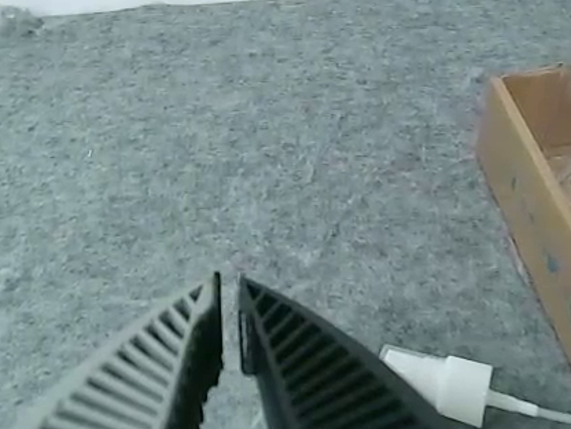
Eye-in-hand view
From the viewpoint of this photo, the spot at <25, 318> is 30.8 centimetres away.
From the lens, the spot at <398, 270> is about 31.6 centimetres away.
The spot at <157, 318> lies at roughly 11.0 centimetres from the camera.
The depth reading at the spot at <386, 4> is 46.1 centimetres.
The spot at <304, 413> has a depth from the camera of 9.4 centimetres.
